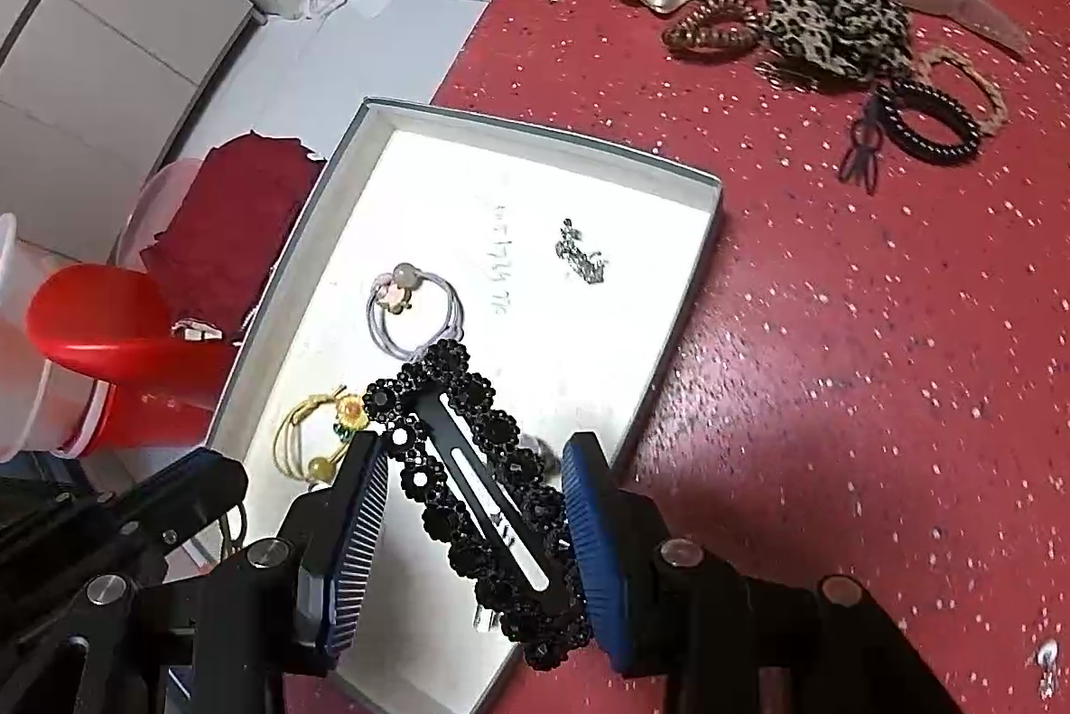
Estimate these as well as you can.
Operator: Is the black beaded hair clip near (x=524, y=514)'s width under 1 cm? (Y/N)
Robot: N
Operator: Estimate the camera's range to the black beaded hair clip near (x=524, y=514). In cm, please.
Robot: Around 11.7 cm.
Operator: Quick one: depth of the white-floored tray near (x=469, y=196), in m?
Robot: That's 0.299 m.
